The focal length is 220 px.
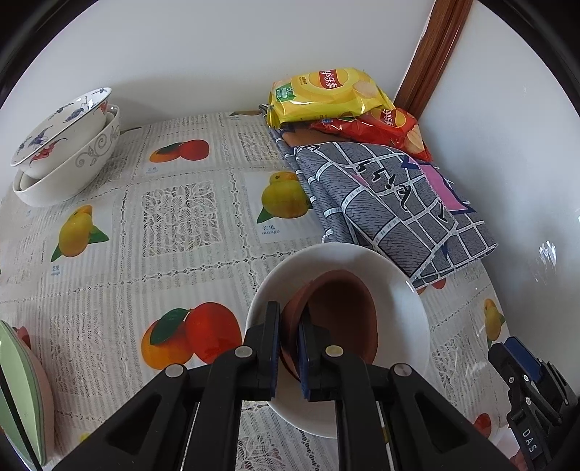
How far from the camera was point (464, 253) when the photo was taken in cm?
22.2

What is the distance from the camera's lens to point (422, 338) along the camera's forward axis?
12.5 cm

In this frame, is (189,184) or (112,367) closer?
(112,367)

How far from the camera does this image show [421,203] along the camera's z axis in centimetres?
24.5

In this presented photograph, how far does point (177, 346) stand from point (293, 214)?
0.548 ft

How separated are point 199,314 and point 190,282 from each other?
0.03 meters

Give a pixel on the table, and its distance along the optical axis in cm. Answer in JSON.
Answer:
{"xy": [181, 217], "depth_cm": 20.3}

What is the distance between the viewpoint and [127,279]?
16.1 cm

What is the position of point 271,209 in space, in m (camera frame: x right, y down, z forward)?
(-0.015, -0.044, 0.228)

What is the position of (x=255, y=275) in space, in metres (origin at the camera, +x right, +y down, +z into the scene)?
(-0.026, 0.020, 0.188)

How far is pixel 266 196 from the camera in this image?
0.766 feet

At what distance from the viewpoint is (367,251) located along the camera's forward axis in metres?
0.15

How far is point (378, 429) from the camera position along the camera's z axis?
0.04 metres

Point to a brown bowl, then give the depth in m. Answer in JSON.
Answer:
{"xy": [340, 319], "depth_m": 0.134}

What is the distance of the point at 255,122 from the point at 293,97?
0.09 metres

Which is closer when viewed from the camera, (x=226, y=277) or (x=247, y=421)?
(x=247, y=421)

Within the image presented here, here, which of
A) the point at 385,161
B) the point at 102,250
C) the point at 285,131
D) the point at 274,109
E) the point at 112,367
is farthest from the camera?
the point at 285,131

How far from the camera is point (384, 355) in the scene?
0.14 m

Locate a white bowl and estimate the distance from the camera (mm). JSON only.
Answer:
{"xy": [406, 290], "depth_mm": 142}

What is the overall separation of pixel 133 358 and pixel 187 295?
0.238 feet
